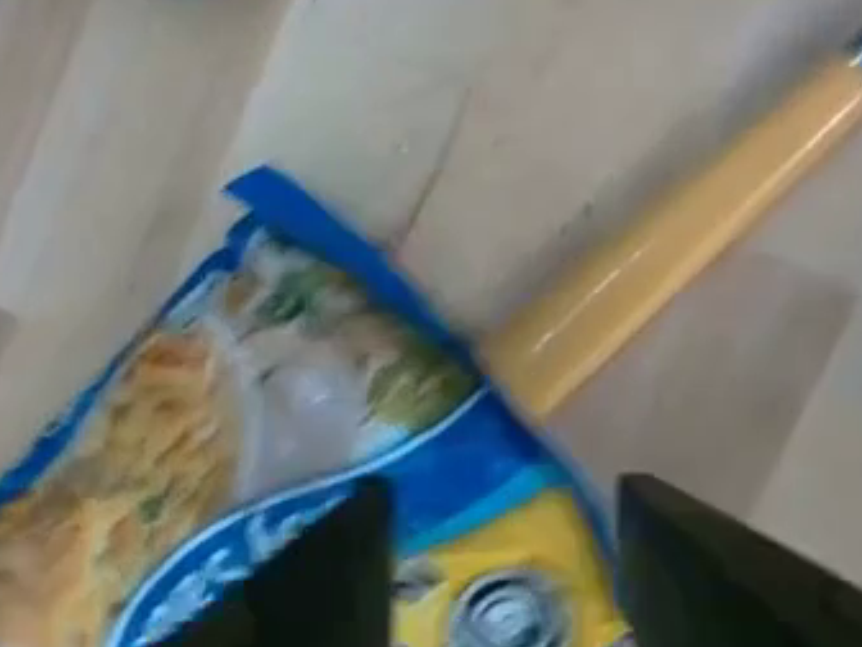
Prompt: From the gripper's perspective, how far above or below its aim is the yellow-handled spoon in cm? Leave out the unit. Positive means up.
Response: 0.3

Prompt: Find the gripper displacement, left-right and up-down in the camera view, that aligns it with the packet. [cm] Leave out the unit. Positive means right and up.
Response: [-3.9, 0.1]

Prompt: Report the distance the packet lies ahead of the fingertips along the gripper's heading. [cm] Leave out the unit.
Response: 4.7

